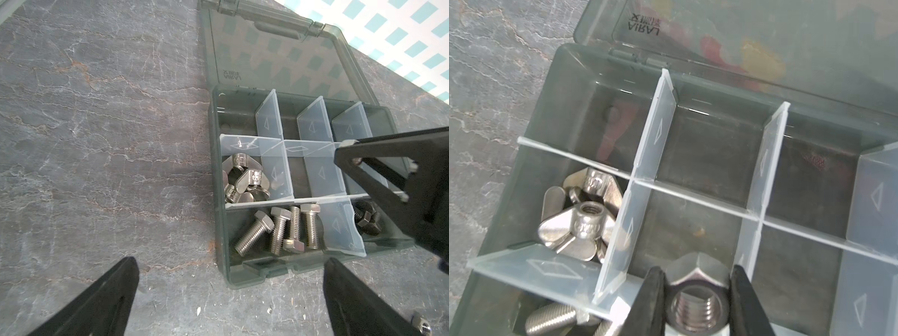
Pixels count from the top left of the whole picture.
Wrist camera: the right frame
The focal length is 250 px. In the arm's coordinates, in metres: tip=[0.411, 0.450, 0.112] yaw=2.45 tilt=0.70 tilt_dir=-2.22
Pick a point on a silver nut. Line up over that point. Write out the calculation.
Silver nut: pixel (696, 306)
Spot straight below the gripper: (694, 285)
Offset right in the image: about 0.000 m
Offset up in the image: about -0.004 m
Image right, in the arm's axes = (cos(yaw), sin(yaw)) = (cos(2.45), sin(2.45)) = (-0.770, 0.638)
Image up, in the arm's axes = (-sin(yaw), cos(yaw)) = (-0.638, -0.770)
Move = offset right * image right + offset up * image up = 0.000 * (-0.770, 0.638) + (-0.004) * (-0.638, -0.770) = (0.003, 0.003) m
Goal = tip + move = (0.411, 0.450) + (0.003, 0.003) = (0.414, 0.453) m
Distance to move = sqrt(0.003^2 + 0.003^2) = 0.004 m
Lined up already (within 0.02 m)? 0.004 < 0.02, so yes
